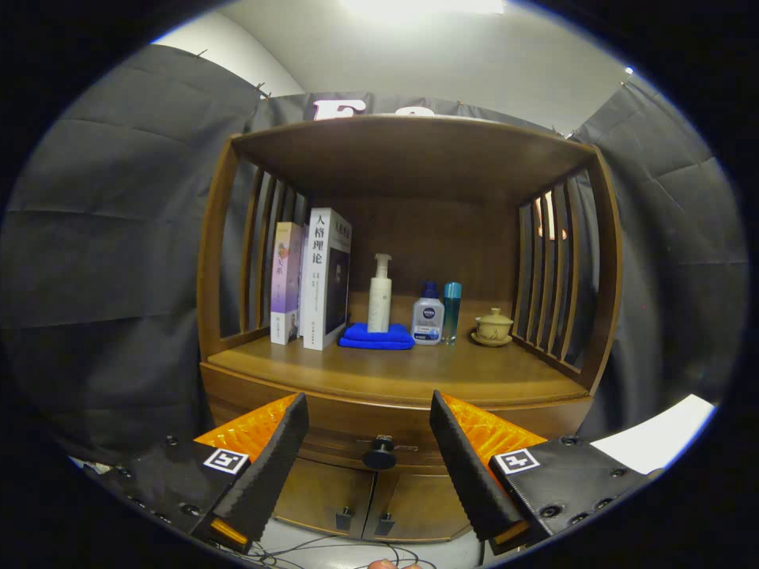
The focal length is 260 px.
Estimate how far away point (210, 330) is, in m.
0.327
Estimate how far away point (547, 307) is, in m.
0.421
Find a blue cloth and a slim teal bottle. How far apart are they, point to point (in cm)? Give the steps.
Blue cloth: pixel (359, 338), depth ≈ 45.0 cm
Slim teal bottle: pixel (451, 293), depth ≈ 49.1 cm
Difference in the image plane ≈ 19.8 cm
Depth difference = 49.1 - 45.0 = 4.1 cm
Distance = √(difference in the image plane² + depth difference²) = √(19.8² + 4.1²) = 20.2 cm
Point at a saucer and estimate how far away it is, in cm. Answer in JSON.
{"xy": [482, 341], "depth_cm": 47.4}
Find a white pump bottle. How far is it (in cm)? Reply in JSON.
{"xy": [380, 287], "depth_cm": 50.3}
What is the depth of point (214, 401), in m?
0.300
